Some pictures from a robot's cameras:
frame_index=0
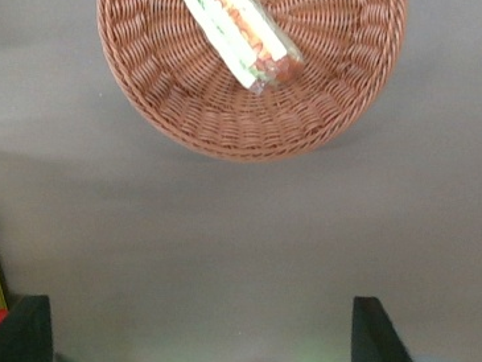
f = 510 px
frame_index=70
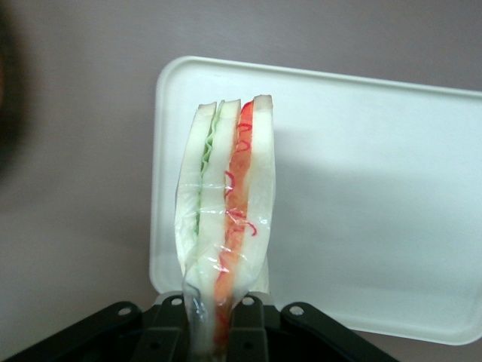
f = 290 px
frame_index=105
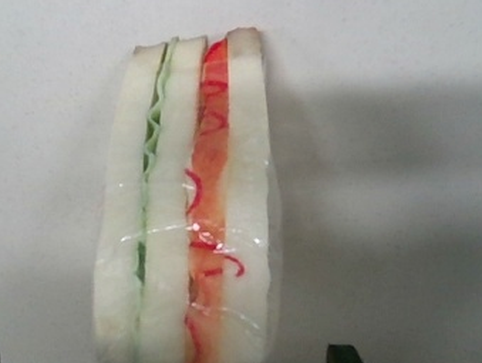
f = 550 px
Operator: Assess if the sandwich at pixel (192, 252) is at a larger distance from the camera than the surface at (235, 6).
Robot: no
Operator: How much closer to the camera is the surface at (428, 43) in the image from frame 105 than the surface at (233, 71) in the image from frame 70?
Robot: 8.5 centimeters
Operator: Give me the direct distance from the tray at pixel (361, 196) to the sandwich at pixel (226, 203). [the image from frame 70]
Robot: around 20.6 centimeters
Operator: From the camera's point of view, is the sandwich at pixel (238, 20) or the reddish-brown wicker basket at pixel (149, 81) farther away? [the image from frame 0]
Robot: the reddish-brown wicker basket
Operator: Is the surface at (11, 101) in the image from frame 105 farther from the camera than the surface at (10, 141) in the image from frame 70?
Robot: no
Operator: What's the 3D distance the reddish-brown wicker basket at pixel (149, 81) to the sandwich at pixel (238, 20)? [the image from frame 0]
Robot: around 13.4 centimeters
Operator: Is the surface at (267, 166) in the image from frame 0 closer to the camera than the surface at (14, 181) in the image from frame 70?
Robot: no
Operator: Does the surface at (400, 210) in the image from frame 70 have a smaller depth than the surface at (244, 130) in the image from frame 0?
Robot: yes
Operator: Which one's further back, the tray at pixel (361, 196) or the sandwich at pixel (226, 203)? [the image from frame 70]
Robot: the tray
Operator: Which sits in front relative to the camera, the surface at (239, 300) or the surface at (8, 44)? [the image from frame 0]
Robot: the surface at (8, 44)
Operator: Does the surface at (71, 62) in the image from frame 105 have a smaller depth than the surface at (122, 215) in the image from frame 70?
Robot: yes
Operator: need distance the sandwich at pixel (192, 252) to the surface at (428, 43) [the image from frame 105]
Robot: around 11.2 centimeters
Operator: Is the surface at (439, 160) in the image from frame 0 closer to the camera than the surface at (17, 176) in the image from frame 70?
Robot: no
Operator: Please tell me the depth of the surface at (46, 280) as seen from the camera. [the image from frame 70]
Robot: around 36.0 centimeters
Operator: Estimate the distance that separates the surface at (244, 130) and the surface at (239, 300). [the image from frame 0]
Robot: around 24.1 centimeters
